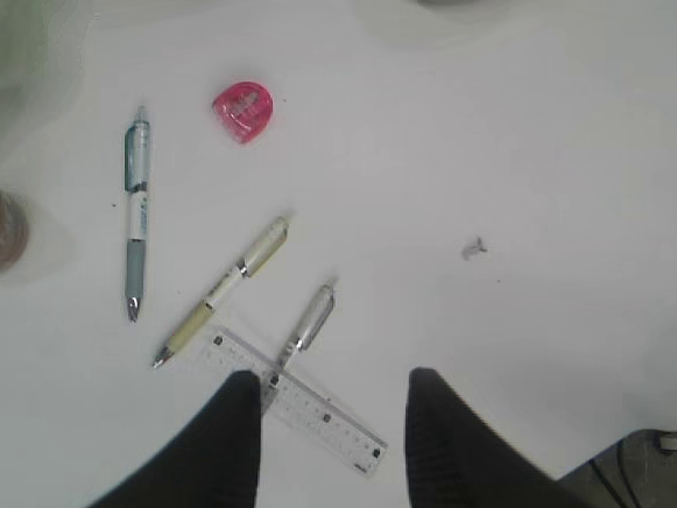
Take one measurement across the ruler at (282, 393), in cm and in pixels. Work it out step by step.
True size ≈ 16.0 cm
Opposite edges: (203, 343), (382, 458)
Size in the image = sqrt((382 - 203)^2 + (458 - 343)^2) = 213 px
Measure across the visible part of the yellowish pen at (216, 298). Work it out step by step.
True size ≈ 13.8 cm
Opposite edges: (154, 367), (287, 222)
Size in the image = sqrt((287 - 154)^2 + (367 - 222)^2) = 197 px
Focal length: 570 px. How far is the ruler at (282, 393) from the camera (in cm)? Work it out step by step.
Depth = focal length * true size / size in the image = 570 * 16.0 / 213 = 42.8 cm
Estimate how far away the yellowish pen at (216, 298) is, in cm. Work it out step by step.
Depth = focal length * true size / size in the image = 570 * 13.8 / 197 = 39.9 cm
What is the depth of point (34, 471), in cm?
36.7
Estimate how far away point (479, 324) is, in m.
0.47
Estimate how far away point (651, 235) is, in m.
0.53
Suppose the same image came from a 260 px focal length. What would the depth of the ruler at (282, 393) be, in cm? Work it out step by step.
Depth = focal length * true size / size in the image = 260 * 16.0 / 213 = 19.5 cm
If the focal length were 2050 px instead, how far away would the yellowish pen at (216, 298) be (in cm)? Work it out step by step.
Depth = focal length * true size / size in the image = 2050 * 13.8 / 197 = 143.6 cm
